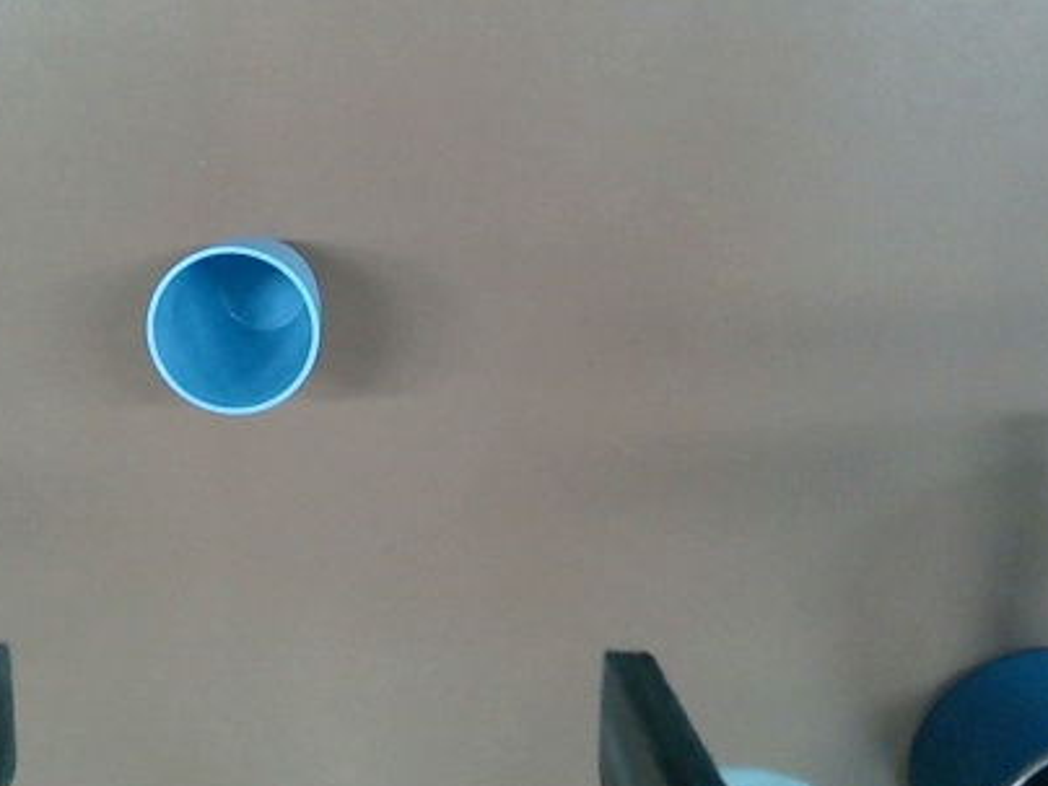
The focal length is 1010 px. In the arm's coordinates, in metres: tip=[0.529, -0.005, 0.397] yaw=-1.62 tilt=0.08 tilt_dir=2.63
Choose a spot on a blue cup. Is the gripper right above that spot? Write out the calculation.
Blue cup: at (234, 325)
Going straight down, the gripper lands at: (380, 285)
Offset right in the image ≈ -0.078 m
Offset up in the image ≈ -0.018 m
Image right, in the arm's axes = (cos(yaw), sin(yaw)) = (cos(-1.62), sin(-1.62)) = (-0.049, -0.999)
Image up, in the arm's axes = (-sin(yaw), cos(yaw)) = (0.999, -0.049)
Move = offset right · image right + offset up · image up = -0.078 · (-0.049, -0.999) + (-0.018) · (0.999, -0.049) = (-0.014, 0.079) m
Target = tip + move = (0.529, -0.005) + (-0.014, 0.079) = (0.515, 0.074) m
Length of the move = √((-0.014)² + 0.079²) = 0.080 m
Lined up (within 0.02 m)? 0.080 ≥ 0.02, so no
